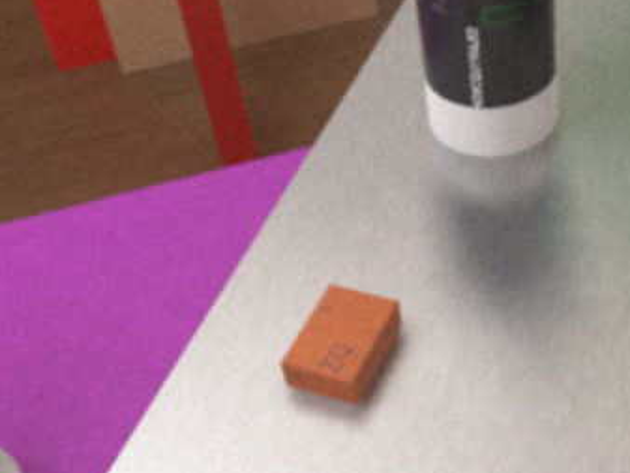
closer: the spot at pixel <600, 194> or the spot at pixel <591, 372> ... The spot at pixel <591, 372>.
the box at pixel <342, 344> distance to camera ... 25.4in.
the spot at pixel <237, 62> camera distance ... 101.3in.
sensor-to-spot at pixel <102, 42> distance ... 102.8in.
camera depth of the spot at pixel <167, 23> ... 99.8in.
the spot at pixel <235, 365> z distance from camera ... 26.6in.
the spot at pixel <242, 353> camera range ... 26.8in.
